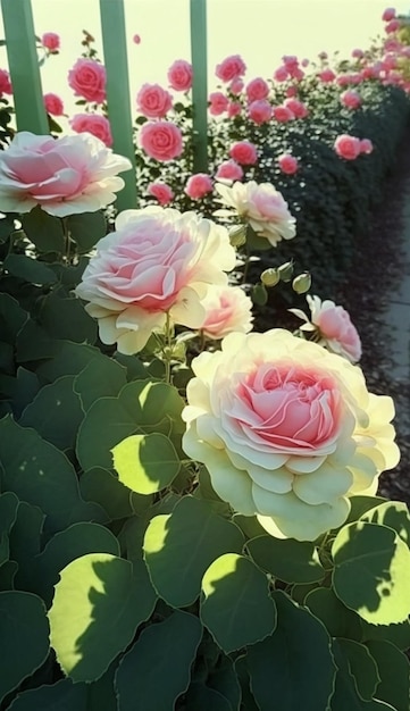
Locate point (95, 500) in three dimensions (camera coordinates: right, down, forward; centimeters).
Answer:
(-13, 17, 80)

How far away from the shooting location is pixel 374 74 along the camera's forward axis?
7.53 metres

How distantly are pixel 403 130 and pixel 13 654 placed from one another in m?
9.14

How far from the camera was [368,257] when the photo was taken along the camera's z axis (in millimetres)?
4914

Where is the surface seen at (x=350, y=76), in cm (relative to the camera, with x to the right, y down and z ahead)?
(149, -287, 702)

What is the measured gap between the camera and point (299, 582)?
25.8 inches

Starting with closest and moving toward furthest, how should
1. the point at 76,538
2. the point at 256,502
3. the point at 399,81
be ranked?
the point at 256,502 < the point at 76,538 < the point at 399,81

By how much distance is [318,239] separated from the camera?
3.78 m

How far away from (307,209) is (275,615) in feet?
10.7

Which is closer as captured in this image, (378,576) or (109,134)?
(378,576)

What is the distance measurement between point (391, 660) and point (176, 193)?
311 cm

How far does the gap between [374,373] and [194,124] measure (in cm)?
169

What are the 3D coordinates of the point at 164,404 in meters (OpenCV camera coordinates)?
(-0.05, 0.06, 0.80)

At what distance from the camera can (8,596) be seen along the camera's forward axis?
66 cm

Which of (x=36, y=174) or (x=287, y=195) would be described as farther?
(x=287, y=195)

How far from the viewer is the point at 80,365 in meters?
1.03

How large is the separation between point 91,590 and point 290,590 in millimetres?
233

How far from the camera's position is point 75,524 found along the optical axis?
28.5 inches

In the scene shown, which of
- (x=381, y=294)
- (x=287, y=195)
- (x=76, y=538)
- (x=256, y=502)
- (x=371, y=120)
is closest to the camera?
(x=256, y=502)

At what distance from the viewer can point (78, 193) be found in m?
1.02

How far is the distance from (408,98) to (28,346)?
972cm

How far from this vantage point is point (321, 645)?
619 millimetres

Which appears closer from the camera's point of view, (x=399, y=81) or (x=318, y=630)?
(x=318, y=630)
